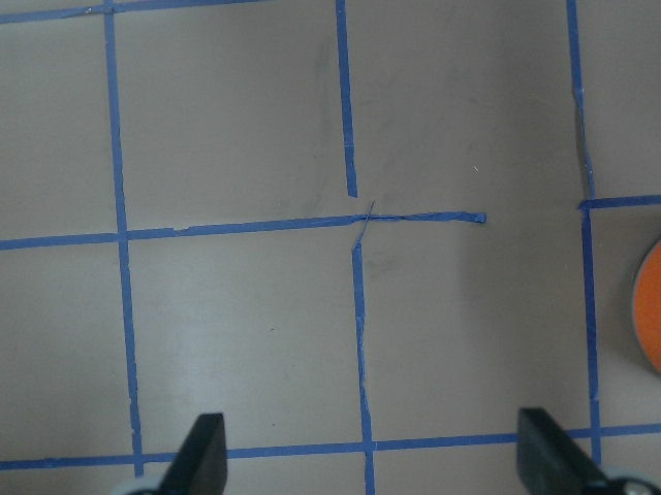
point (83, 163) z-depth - 19.8 inches.
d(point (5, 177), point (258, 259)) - 11.2 inches.
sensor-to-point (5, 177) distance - 19.9 inches.
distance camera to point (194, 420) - 19.9 inches.
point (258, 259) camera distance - 19.7 inches.
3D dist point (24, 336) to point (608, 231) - 24.5 inches.
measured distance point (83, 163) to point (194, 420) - 11.6 inches.
